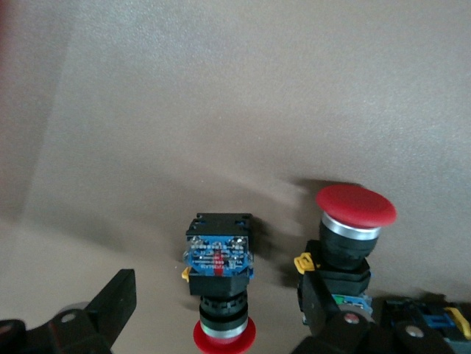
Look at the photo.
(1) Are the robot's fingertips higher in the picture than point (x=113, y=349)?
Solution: yes
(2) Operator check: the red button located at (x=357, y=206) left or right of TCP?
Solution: right
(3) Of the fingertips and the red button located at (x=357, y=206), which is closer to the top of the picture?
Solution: the red button located at (x=357, y=206)
